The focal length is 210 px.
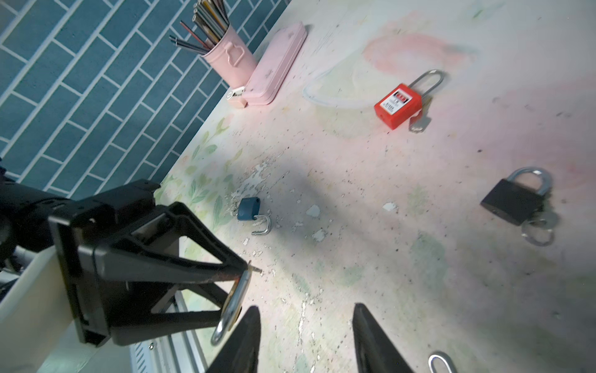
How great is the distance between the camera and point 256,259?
1.043ft

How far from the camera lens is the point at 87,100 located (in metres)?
0.487

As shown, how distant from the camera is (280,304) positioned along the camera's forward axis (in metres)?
0.270

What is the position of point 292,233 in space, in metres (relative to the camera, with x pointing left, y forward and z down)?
(0.015, 0.302, 0.052)

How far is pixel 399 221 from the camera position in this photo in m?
0.236

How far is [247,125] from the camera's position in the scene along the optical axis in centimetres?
47.9

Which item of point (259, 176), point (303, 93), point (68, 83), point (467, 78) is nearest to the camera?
point (467, 78)

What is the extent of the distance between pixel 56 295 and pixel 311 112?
0.364 meters

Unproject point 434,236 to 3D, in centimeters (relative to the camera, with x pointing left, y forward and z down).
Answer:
(-13.3, 21.4, 3.9)

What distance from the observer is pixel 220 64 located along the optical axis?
1.545 ft

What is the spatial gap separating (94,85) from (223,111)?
0.915 feet

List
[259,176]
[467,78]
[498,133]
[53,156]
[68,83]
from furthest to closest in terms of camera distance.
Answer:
[53,156]
[68,83]
[259,176]
[467,78]
[498,133]

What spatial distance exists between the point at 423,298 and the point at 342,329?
0.087 metres

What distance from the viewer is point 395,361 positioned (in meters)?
0.063

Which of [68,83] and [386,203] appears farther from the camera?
[68,83]

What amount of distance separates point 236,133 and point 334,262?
37.0 cm

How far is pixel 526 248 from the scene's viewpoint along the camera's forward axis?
177 millimetres

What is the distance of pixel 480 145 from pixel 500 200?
0.217 feet

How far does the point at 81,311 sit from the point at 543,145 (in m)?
0.394

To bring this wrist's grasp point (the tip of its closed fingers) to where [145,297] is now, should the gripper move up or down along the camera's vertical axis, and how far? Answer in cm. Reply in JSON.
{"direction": "down", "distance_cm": 1.9}

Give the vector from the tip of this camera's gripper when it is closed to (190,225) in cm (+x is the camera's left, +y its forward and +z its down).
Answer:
(8.6, 6.9, -2.8)

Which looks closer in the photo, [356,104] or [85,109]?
[356,104]

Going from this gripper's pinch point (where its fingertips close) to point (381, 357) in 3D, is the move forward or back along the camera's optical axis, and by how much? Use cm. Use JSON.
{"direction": "back", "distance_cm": 3.0}

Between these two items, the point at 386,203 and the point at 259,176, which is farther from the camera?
the point at 259,176

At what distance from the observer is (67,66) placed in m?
0.449

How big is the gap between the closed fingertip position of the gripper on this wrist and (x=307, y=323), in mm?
174

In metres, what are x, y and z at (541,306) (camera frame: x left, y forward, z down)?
(-0.184, 0.161, 0.080)
